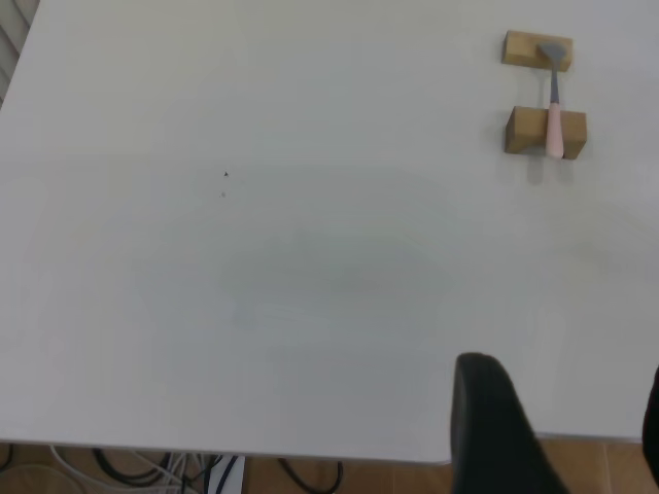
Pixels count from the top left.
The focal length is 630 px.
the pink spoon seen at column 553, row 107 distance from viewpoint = 533 mm
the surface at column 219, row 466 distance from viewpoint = 1207 mm
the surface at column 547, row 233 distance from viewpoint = 525 mm
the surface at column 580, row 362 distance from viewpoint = 478 mm
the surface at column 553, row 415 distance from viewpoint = 461 mm
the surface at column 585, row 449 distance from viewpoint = 1270 mm
